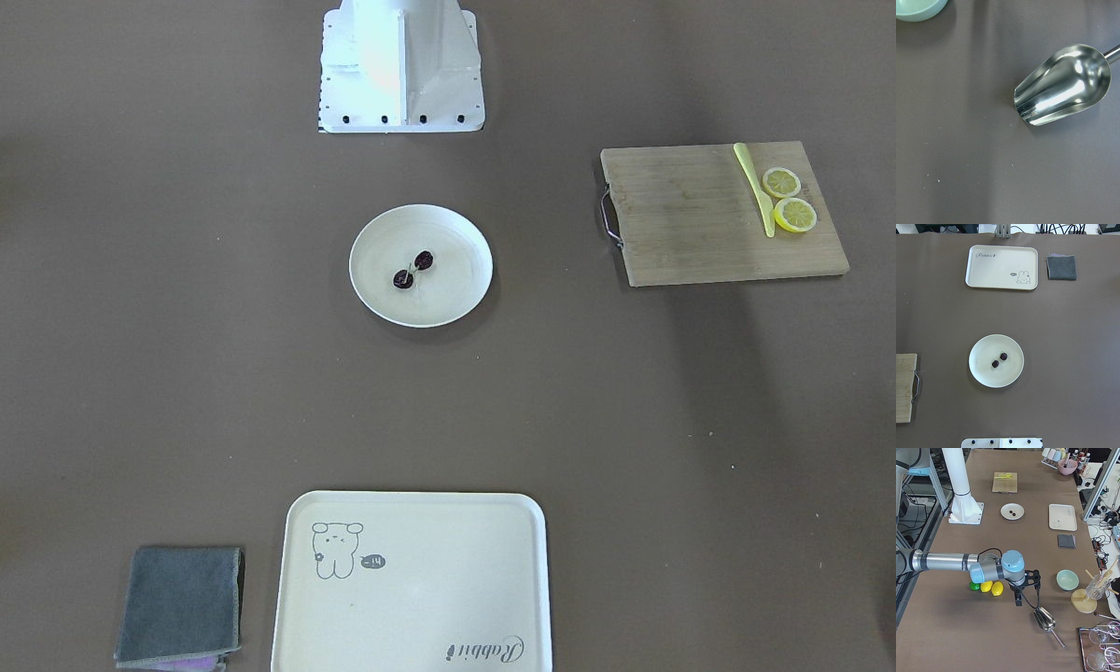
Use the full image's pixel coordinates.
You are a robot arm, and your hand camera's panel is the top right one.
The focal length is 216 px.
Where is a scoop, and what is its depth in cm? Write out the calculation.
Location: (1064, 84)
Edge pixels: (1076, 44), (1097, 102)
Size in pixels = √((1097 − 1076)² + (102 − 44)²) = 62 px
Physical size ≈ 9.4 cm
Depth = focal length × physical size ÷ size in pixels = 216 × 9.4 ÷ 62 = 32.7 cm
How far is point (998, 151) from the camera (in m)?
0.345
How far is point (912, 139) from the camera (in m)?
0.349
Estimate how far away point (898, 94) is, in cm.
35.8
